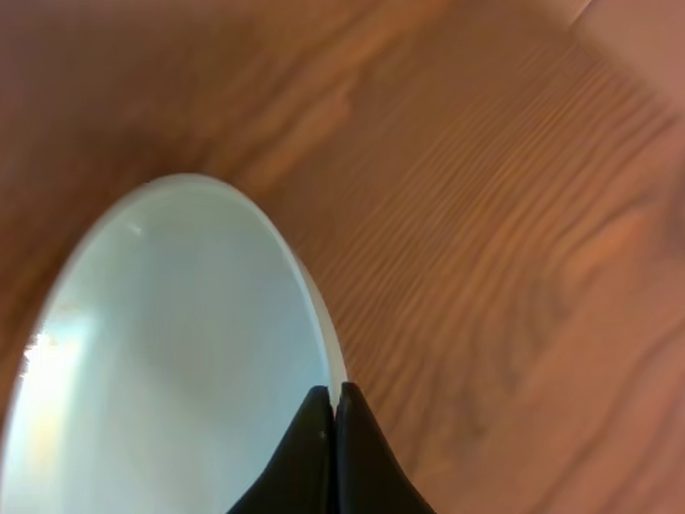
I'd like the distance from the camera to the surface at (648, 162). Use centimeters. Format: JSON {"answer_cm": 34.4}
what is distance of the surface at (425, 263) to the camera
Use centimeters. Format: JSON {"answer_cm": 28.5}
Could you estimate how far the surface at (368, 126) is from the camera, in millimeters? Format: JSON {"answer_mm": 309}
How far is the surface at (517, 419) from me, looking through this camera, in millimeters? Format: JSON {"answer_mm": 266}
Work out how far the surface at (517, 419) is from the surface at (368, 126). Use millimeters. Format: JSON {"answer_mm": 202}
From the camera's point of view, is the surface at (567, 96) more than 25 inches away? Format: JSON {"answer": false}
